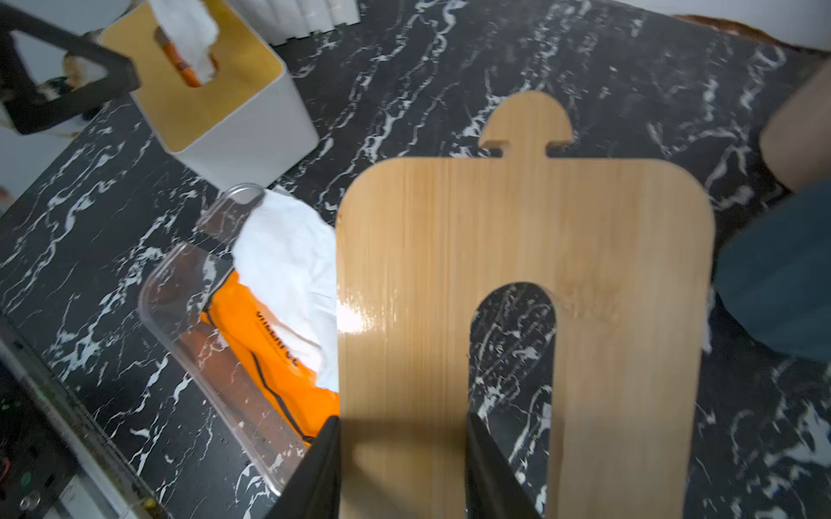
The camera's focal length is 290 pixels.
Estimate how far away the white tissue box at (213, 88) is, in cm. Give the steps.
True size ≈ 12.9 cm
Opposite edges: (152, 127), (273, 51)
Apparent size = √((273 - 152)² + (127 - 51)²) = 143 px
Distance = focal length · true size / apparent size = 290 · 12.9 / 143 = 26.2 cm
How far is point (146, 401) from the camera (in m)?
0.293
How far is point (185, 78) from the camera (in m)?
0.283
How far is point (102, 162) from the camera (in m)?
0.394
